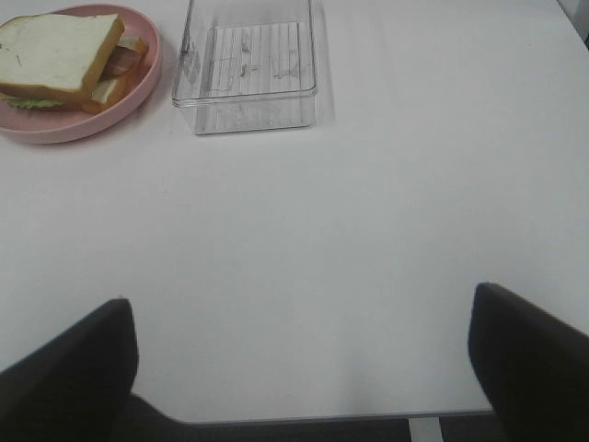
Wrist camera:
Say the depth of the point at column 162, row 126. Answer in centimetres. About 45.7 centimetres
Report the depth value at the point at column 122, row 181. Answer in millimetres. About 421 millimetres
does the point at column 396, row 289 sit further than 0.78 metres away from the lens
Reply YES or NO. NO
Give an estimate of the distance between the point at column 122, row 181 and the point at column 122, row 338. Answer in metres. About 0.334 metres
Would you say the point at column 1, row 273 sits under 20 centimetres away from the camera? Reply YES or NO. NO
